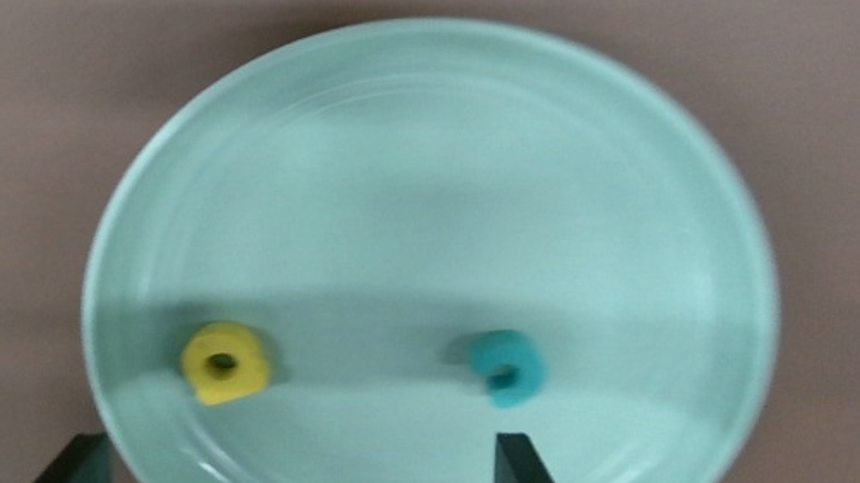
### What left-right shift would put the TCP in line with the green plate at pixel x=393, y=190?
right: 2.4 cm

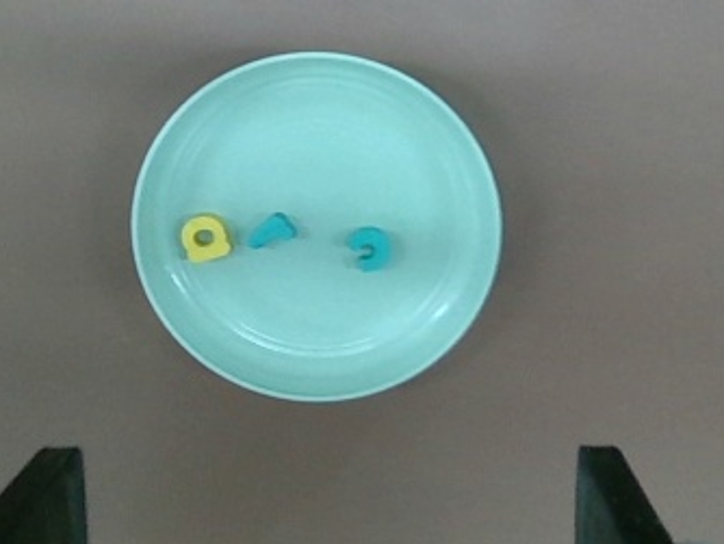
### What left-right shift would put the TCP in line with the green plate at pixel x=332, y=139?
left: 1.9 cm

